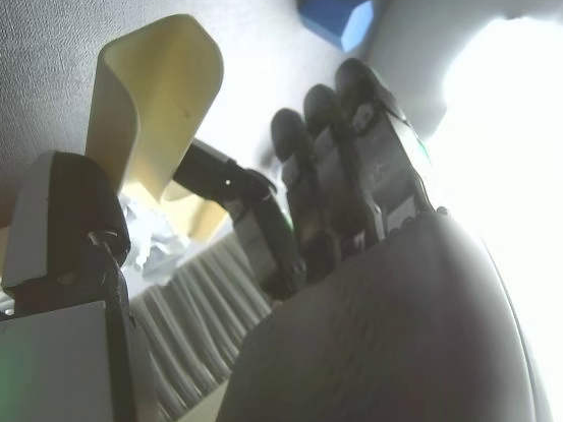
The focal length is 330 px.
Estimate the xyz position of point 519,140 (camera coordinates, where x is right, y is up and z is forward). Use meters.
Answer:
(0.210, 0.062, 0.278)

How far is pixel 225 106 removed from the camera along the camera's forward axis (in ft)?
0.73

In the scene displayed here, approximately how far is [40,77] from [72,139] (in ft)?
0.10

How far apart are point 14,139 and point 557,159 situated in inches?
14.20

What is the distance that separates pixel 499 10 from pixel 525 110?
0.266ft

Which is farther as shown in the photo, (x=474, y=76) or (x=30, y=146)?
(x=474, y=76)

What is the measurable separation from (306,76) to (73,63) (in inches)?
7.02

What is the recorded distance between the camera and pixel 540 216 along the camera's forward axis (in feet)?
1.00

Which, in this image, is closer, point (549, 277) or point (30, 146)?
point (30, 146)

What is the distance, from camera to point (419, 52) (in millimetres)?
299

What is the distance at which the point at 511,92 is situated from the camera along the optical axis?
26.2cm

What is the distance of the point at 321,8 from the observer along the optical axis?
0.678 ft

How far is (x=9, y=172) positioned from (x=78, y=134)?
3.0cm

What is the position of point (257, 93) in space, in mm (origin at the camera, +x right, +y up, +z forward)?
(-16, 82, 238)

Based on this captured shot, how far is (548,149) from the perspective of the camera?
26.6cm

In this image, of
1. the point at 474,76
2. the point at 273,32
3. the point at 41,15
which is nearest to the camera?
the point at 41,15

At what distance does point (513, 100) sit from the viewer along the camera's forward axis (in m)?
0.26

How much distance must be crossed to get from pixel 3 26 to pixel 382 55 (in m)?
0.30

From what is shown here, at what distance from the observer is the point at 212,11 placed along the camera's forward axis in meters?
0.17

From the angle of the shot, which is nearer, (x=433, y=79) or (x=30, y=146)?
(x=30, y=146)

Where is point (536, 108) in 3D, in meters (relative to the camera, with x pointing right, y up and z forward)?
(0.207, 0.084, 0.255)

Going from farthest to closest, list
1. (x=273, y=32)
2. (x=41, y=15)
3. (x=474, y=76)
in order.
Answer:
(x=474, y=76)
(x=273, y=32)
(x=41, y=15)

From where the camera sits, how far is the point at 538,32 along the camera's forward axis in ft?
0.74
